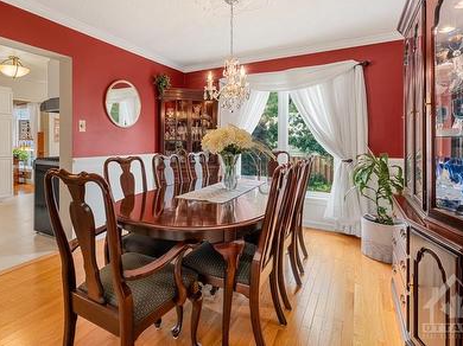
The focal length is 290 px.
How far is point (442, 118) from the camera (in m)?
1.583
